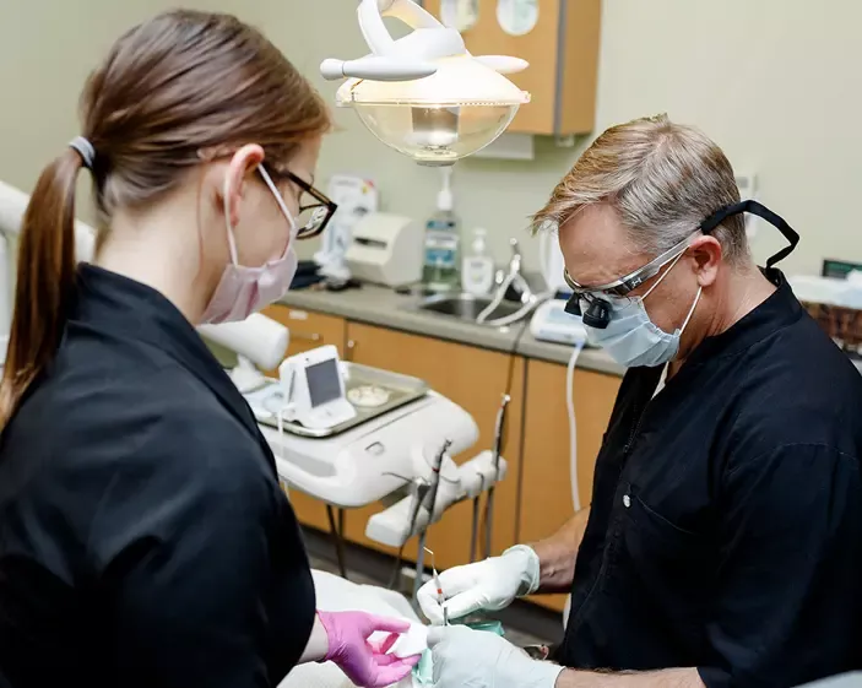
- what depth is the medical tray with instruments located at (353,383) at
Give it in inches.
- 81.9 inches or so.
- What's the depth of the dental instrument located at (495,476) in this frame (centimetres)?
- About 192.9 centimetres.
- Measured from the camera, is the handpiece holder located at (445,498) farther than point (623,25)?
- No.
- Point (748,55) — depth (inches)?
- Around 96.0 inches.
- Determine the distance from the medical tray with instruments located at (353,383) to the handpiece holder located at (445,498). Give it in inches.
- approx 12.2 inches
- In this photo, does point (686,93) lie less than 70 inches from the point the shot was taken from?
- No.
